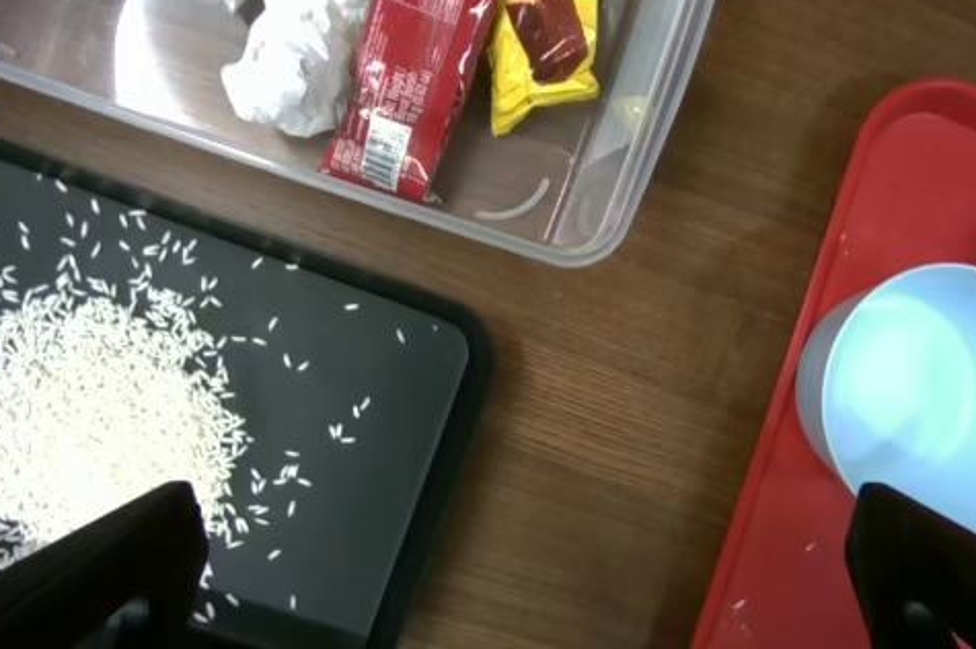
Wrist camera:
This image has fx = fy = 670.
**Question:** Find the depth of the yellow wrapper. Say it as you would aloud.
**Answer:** Twenty-seven centimetres.

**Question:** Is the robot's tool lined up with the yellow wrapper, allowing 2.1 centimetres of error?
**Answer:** No.

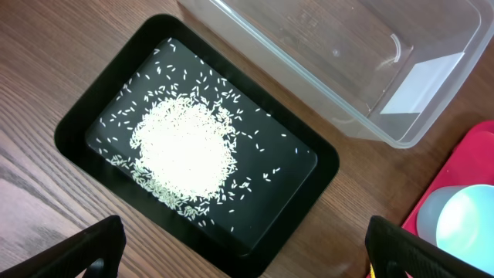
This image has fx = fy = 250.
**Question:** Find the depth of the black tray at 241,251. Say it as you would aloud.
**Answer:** Thirty-one centimetres.

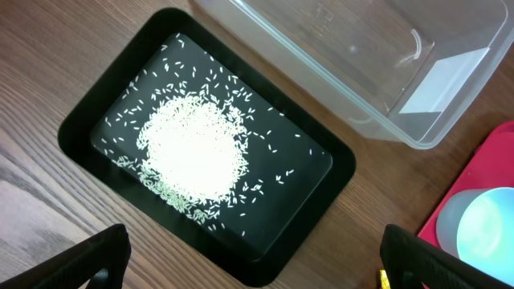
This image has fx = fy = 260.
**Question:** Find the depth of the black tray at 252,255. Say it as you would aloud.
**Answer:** Thirty-one centimetres.

